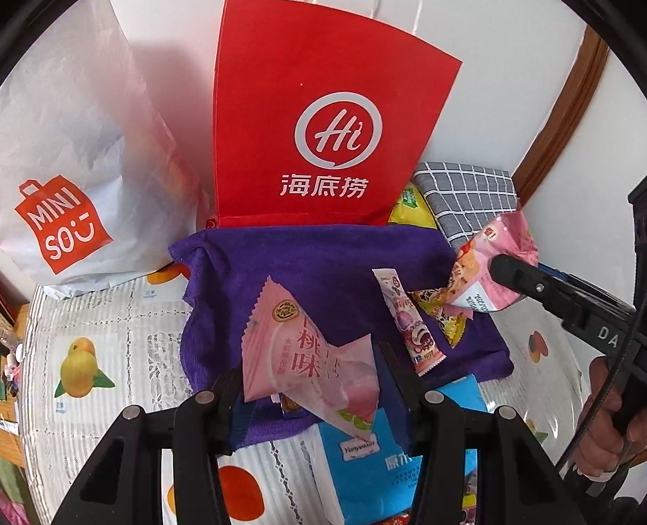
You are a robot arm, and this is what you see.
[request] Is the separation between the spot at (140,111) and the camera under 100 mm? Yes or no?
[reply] no
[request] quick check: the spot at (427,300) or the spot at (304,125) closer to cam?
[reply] spot at (304,125)
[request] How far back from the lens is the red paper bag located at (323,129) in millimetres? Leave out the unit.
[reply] 211
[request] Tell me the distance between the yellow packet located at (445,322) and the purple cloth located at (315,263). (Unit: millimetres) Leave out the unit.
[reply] 167
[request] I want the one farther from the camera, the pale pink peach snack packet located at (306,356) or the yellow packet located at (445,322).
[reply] yellow packet
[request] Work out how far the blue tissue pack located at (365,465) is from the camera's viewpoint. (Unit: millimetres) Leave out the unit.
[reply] 129
